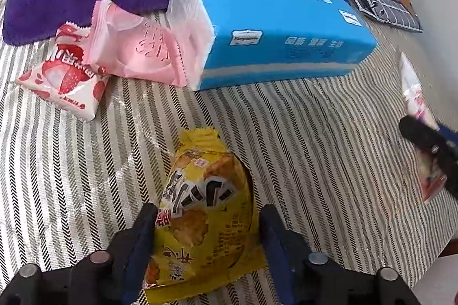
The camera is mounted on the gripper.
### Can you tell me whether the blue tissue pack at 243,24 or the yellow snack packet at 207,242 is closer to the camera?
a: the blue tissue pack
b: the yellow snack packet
b

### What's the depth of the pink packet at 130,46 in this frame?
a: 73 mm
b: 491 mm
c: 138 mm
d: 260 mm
c

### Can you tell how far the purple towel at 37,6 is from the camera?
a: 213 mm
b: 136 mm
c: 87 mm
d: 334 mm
b

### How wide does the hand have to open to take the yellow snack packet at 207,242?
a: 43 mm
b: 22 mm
a

